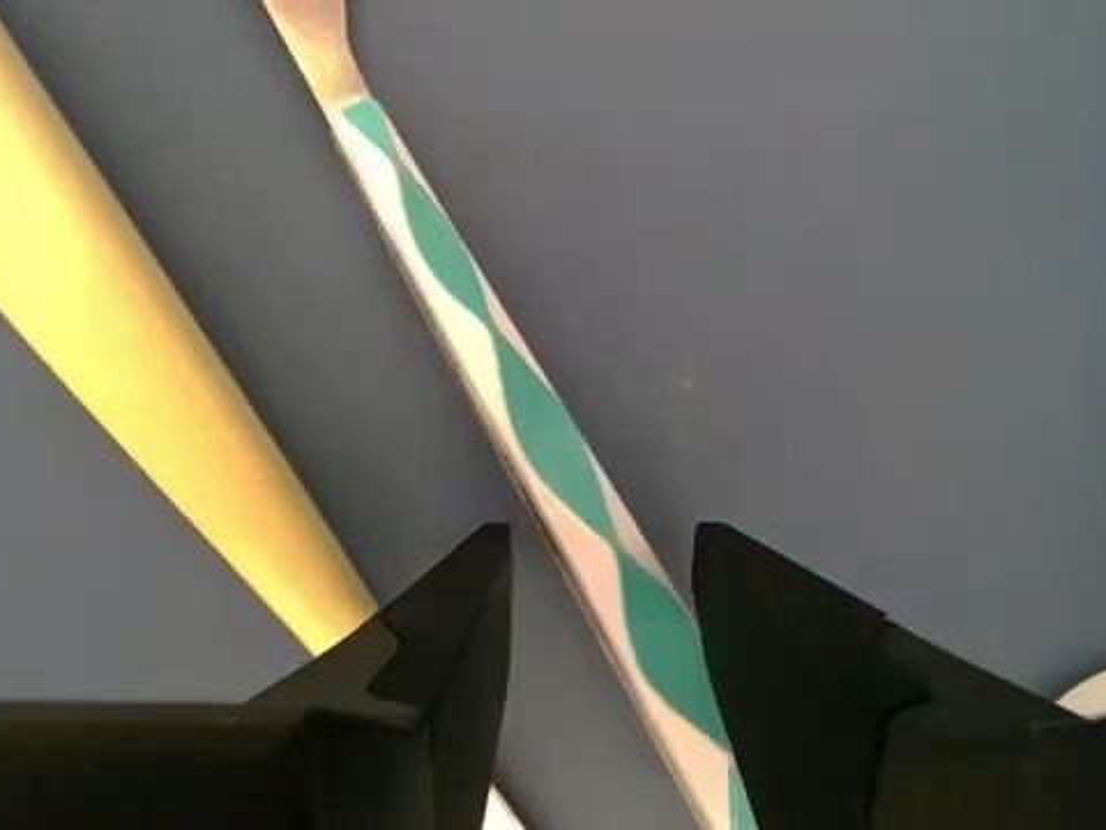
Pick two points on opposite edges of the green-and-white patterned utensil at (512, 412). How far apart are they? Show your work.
Physical size: about 1.1 cm
Endpoints: (486, 427), (555, 390)
Size in the image = sqrt((555 - 486)^2 + (427 - 390)^2) = 78 px
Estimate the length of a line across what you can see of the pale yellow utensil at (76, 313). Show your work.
Physical size: about 1.8 cm
Endpoints: (28, 345), (155, 261)
Size in the image = sqrt((155 - 28)^2 + (345 - 261)^2) = 152 px
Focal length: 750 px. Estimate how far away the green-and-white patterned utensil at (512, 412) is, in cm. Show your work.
Distance = focal length * physical size / size in the image = 750 * 1.1 / 78 = 10.6 cm
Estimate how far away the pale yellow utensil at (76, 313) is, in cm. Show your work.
Distance = focal length * physical size / size in the image = 750 * 1.8 / 152 = 8.9 cm
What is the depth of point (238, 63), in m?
0.096
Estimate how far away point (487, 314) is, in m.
0.103
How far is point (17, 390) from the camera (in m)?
0.100
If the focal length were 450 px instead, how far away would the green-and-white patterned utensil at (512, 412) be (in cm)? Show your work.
Distance = focal length * physical size / size in the image = 450 * 1.1 / 78 = 6.3 cm
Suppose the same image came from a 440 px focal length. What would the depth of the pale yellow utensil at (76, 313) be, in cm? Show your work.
Distance = focal length * physical size / size in the image = 440 * 1.8 / 152 = 5.2 cm
